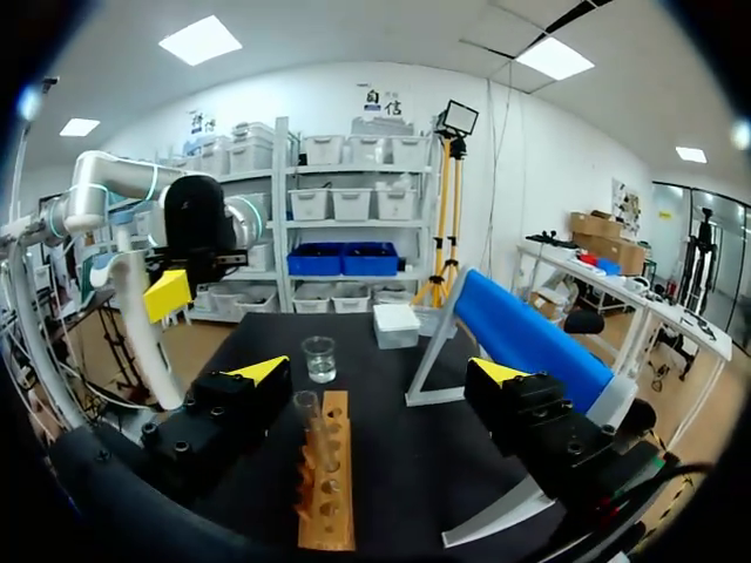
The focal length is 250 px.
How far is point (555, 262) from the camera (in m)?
1.694
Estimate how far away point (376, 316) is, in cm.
64.1
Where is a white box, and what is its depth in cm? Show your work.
Pixel: (350, 199)
Edge pixels: (333, 204), (369, 204)
Size in pixels = 369 - 333 = 36 px
Actual size ≈ 25.2 cm
Distance from the camera = focal length × actual size / size in pixels = 250 × 25.2 / 36 = 175.0 cm
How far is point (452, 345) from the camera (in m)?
0.609
